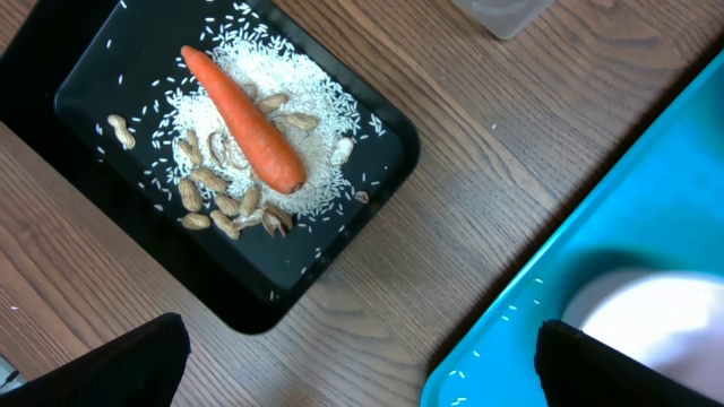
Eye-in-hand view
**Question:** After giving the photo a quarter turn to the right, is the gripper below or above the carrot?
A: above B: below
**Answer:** B

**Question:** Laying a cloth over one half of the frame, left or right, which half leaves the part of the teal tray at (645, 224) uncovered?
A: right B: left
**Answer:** B

